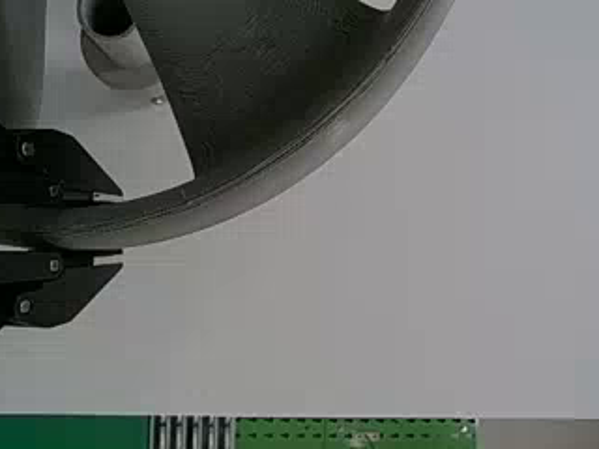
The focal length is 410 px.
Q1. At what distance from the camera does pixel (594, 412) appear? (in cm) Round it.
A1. 38 centimetres.

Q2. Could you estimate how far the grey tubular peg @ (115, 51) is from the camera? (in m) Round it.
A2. 0.24 metres.

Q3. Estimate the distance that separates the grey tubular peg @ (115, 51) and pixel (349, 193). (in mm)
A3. 209 millimetres.

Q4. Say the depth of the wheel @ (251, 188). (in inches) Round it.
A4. 5 inches.

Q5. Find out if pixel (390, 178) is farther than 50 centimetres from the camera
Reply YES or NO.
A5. NO.

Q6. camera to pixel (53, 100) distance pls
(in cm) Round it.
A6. 33 centimetres.

